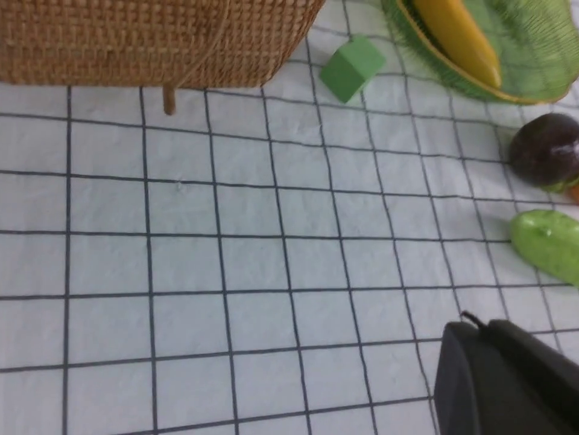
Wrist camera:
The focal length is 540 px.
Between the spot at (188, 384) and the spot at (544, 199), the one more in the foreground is the spot at (188, 384).
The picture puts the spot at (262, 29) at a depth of 14.6 inches.
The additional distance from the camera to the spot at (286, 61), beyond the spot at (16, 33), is 5.8 inches.
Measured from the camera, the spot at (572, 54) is 21.8 inches away.
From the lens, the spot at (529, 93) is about 21.0 inches away.
